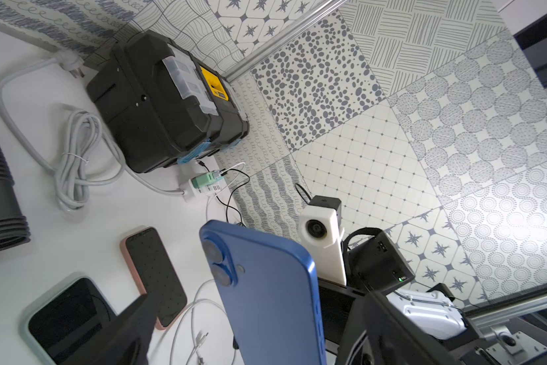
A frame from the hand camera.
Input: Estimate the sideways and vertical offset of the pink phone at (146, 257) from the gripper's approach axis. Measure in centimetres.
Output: Aligning the claw with the pink phone at (146, 257) in gripper coordinates takes 17.7 cm to the left and 17.1 cm down.
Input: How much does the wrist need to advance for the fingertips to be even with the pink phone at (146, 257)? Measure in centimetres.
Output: In the pointing direction, the distance still to close between the jaws and the pink phone is 19.5 cm.
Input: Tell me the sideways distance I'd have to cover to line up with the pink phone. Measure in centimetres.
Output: The arm's lateral step to align the jaws with the pink phone is 17.7 cm to the left.
